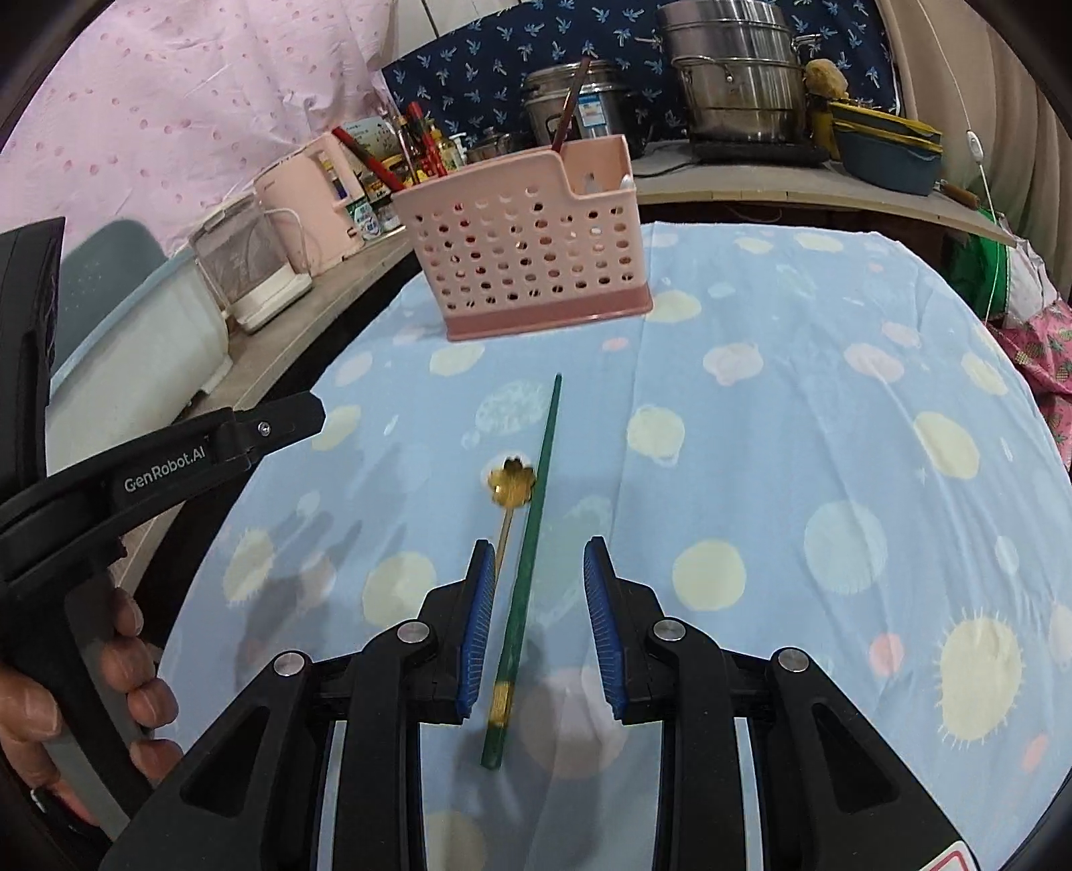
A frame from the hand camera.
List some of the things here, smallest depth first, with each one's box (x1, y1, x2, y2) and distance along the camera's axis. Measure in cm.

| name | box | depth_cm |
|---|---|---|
| pink plastic basket | [395, 136, 652, 340] | 28.5 |
| stainless steel pot | [523, 60, 646, 157] | 64.1 |
| seasoning bottle | [346, 182, 381, 241] | 70.6 |
| stainless steel pot | [466, 128, 516, 163] | 86.8 |
| seasoning bottle | [428, 119, 464, 173] | 87.7 |
| seasoning bottle | [395, 115, 427, 184] | 88.7 |

